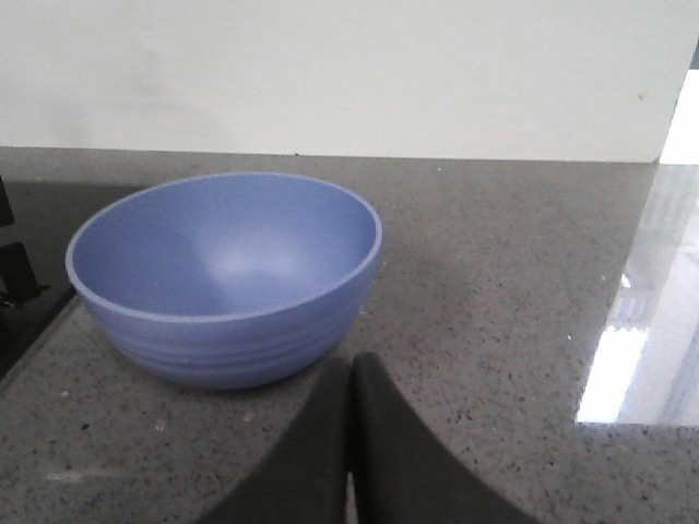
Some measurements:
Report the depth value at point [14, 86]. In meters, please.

0.537

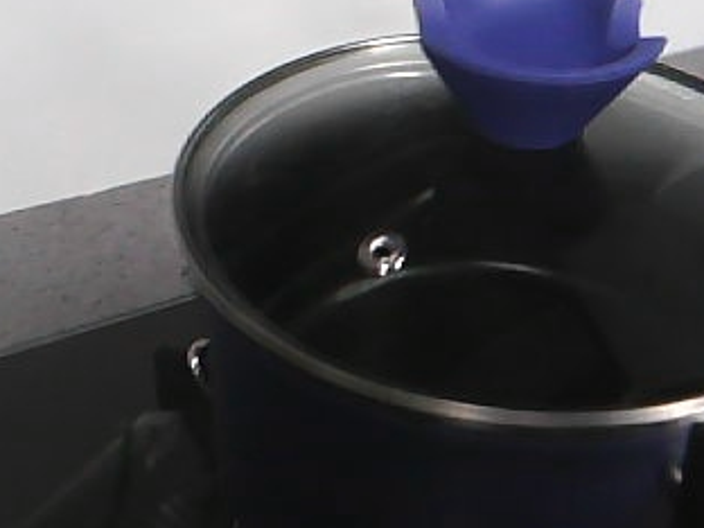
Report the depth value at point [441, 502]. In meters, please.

0.230

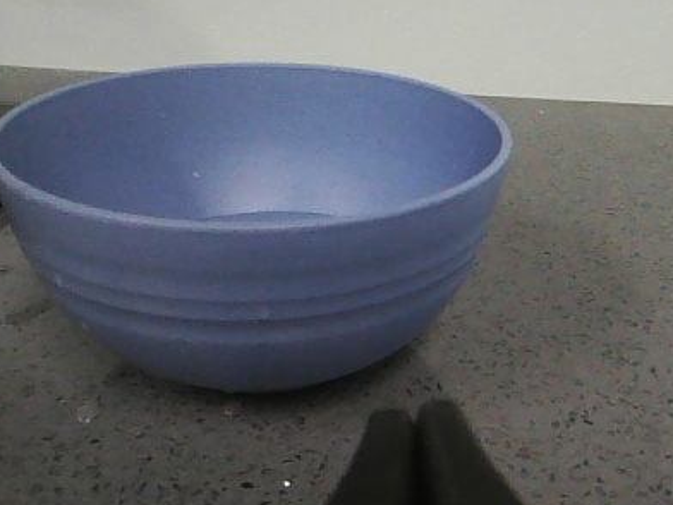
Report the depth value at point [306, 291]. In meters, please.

0.201

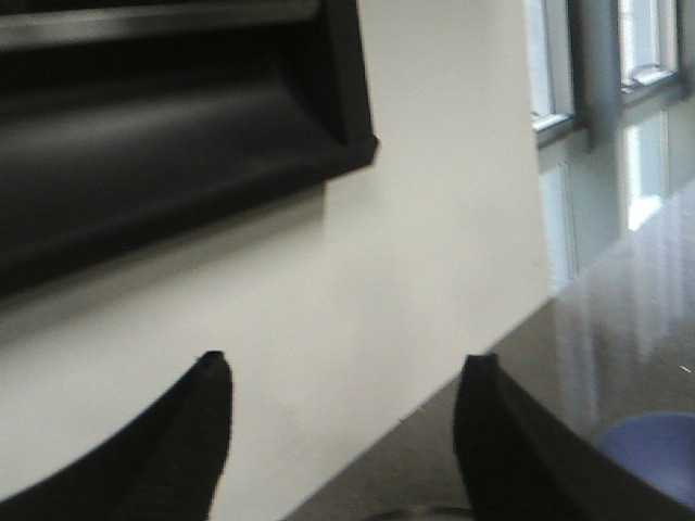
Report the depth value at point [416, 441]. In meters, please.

0.575

